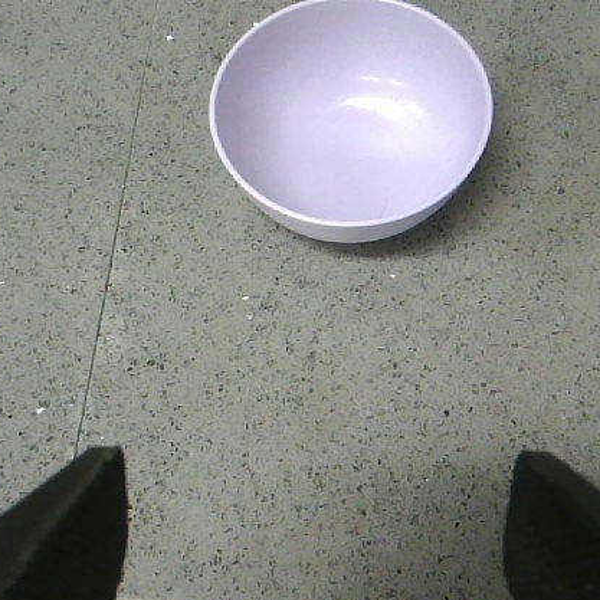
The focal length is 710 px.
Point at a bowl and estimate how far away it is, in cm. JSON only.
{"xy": [350, 107], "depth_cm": 38.9}
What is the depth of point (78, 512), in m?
0.096
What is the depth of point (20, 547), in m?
0.084
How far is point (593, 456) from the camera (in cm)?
33.1
